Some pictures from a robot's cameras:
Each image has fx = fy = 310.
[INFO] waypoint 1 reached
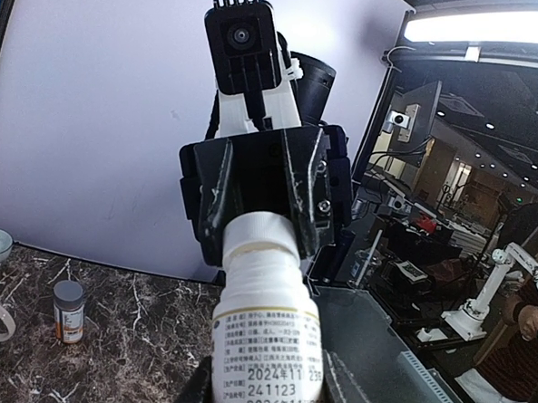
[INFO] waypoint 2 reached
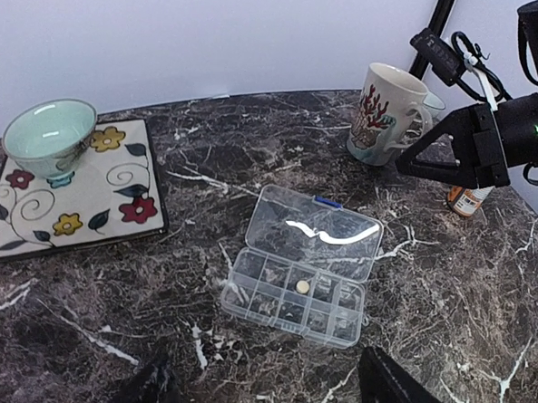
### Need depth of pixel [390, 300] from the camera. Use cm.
~29.9 cm

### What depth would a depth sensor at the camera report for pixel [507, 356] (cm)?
~26.2 cm

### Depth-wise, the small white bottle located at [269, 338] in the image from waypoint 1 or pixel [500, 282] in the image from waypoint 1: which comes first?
the small white bottle located at [269, 338] in the image from waypoint 1

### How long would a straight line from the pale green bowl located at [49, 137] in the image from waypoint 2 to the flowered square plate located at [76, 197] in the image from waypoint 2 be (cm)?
~9.4 cm

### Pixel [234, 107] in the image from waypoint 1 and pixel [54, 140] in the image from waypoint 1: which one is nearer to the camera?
pixel [234, 107] in the image from waypoint 1

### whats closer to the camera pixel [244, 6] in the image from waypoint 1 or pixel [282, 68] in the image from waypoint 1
pixel [244, 6] in the image from waypoint 1

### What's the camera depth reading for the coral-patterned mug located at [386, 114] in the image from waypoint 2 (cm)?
~39.1 cm

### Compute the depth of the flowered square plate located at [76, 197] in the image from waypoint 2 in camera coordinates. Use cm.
~30.1 cm

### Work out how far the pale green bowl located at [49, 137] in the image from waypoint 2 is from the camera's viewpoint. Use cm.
~31.2 cm

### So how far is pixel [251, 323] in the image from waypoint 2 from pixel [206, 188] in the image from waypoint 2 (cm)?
~17.0 cm

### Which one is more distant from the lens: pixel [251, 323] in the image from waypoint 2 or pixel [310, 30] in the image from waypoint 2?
pixel [310, 30] in the image from waypoint 2

